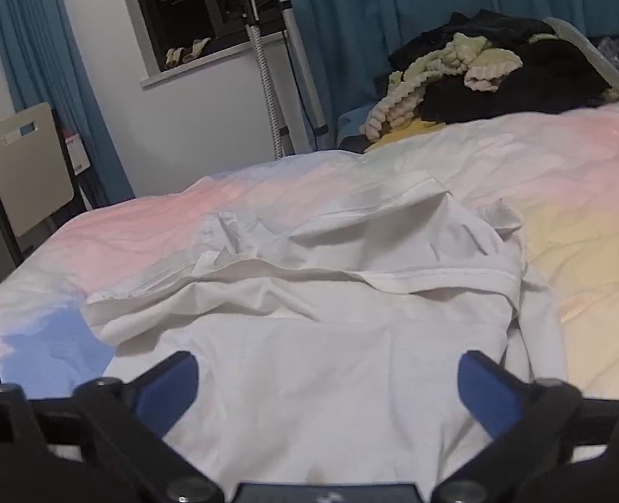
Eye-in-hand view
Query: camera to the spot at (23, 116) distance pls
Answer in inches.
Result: It's 45.3 in away.
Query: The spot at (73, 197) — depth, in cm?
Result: The depth is 139.7 cm.
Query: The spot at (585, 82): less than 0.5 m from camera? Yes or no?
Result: no
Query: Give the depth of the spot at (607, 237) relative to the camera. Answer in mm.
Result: Estimated at 338 mm.
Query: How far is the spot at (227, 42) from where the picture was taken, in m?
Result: Roughly 1.706 m from the viewpoint.
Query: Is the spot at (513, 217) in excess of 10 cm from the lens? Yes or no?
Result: yes
